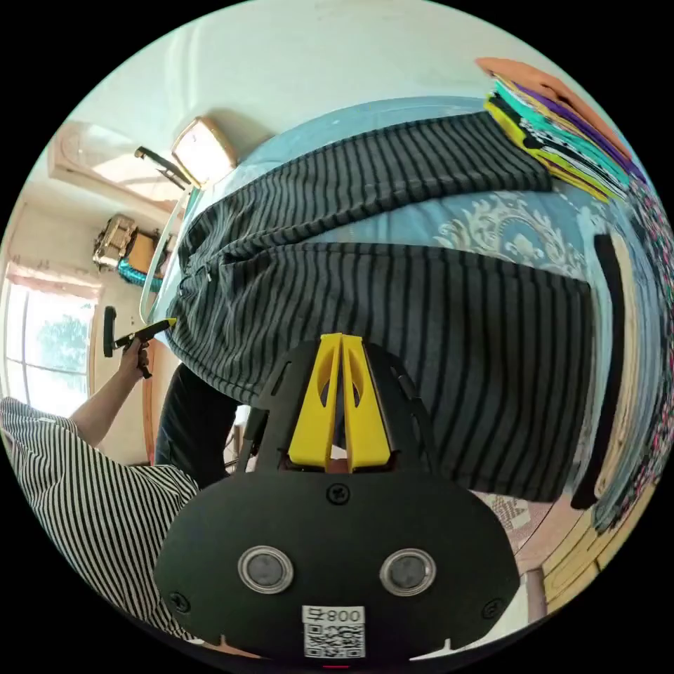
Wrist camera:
Prompt: what depth is the surface at (480, 201) at
(in cm)
Response: About 17.8 cm.

Prompt: Find the depth of the surface at (430, 370). (in cm)
Response: Its depth is about 18.4 cm.

Prompt: How much farther into the scene does the surface at (239, 258) lie than the surface at (330, 225), in cm?
Response: I'd say 7.2 cm.

Prompt: Out of the surface at (181, 350) and the surface at (279, 445), which one is the farther away?
Response: the surface at (181, 350)

Prompt: Check whether the distance from the camera to the surface at (268, 356) is below 40 cm.
Response: Yes.

Prompt: How far is the surface at (330, 225) away from the surface at (430, 370), in cm?
Response: Around 24.1 cm, point to point.

